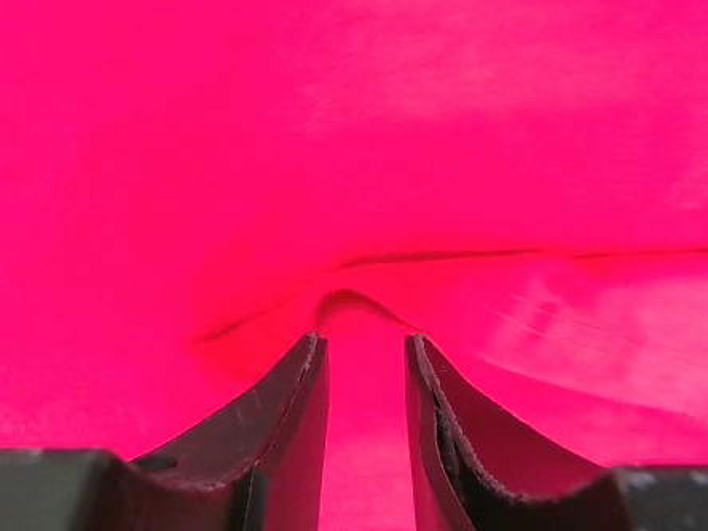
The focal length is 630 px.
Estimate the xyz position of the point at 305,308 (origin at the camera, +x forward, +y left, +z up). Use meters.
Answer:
(0.192, 0.015, -0.013)

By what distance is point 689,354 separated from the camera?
214 millimetres

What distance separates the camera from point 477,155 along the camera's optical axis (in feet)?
0.60

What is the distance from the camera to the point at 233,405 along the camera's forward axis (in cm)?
9.9

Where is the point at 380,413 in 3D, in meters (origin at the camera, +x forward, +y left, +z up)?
(0.208, -0.009, -0.049)

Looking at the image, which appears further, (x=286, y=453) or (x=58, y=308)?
(x=58, y=308)

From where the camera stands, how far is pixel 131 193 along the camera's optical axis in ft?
0.57

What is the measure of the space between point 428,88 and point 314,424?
102 mm

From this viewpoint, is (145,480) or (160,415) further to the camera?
(160,415)

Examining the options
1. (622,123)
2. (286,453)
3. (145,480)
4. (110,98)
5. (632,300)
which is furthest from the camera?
(632,300)

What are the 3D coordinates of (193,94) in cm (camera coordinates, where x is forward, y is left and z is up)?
(16.7, 4.2, 4.5)

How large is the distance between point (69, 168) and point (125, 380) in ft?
0.22

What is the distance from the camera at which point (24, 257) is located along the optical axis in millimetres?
178

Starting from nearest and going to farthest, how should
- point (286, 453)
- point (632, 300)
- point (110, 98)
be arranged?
1. point (286, 453)
2. point (110, 98)
3. point (632, 300)

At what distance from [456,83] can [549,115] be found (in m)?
0.03

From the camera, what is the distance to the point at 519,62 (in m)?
0.18

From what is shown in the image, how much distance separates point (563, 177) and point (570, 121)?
0.66 inches

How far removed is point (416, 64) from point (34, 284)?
4.92 inches

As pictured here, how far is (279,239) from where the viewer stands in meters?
0.18

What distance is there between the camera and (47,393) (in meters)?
0.19

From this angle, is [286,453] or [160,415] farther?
[160,415]

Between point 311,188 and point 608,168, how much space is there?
0.09 meters

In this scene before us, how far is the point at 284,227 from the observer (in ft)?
0.60
